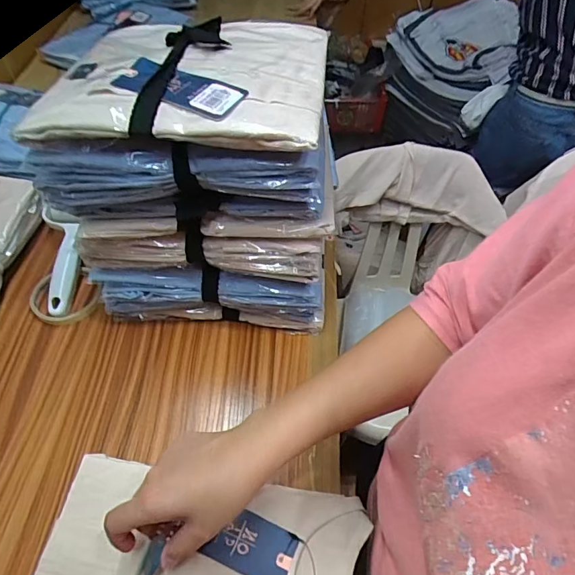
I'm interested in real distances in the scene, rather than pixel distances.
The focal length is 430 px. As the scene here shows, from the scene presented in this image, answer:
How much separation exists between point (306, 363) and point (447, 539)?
319 mm

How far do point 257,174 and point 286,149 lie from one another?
41 mm

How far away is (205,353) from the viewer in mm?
523

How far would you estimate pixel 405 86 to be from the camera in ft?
5.24

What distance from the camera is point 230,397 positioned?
49.2 cm

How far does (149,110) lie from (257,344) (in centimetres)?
29.3

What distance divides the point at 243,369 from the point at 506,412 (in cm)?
35.4

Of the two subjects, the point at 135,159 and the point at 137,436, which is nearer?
the point at 135,159

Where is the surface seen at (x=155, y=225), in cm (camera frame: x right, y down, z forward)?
(-13.0, -6.2, 42.7)

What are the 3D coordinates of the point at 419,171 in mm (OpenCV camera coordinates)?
(291, -257, 958)

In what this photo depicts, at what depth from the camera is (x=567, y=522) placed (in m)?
0.17

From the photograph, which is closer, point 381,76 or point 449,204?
point 449,204

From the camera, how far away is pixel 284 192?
37.8 cm

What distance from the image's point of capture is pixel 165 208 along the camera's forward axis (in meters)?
0.42

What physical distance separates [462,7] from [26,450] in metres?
1.87

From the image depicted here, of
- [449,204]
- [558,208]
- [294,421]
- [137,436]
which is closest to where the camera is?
[558,208]

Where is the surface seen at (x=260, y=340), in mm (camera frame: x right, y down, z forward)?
(-34, 66, 538)

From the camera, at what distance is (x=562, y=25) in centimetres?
89.0

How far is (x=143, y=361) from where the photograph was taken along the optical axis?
1.679ft

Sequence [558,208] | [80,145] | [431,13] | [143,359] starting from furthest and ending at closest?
[431,13] > [143,359] > [80,145] > [558,208]

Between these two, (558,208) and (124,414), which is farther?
(124,414)

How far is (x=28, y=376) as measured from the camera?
0.49 meters

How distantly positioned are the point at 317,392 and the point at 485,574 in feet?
0.54
